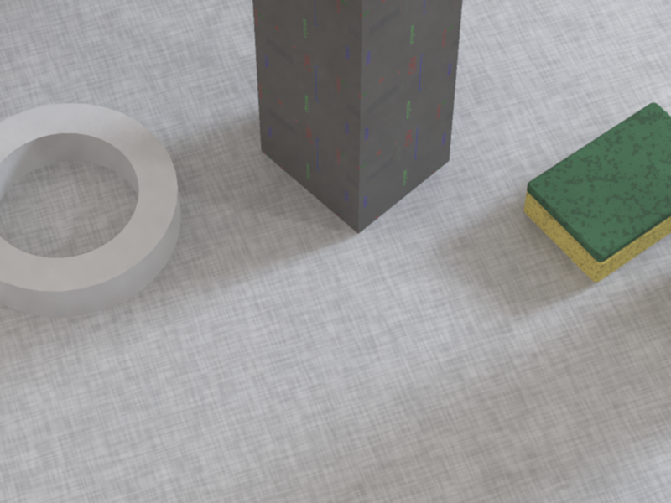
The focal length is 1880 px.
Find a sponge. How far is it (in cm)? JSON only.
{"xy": [609, 194], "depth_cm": 93.4}
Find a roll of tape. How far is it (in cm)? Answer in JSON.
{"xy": [121, 256], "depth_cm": 91.5}
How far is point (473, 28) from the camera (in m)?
1.025
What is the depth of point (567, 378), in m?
0.905
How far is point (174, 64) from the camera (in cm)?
101.1
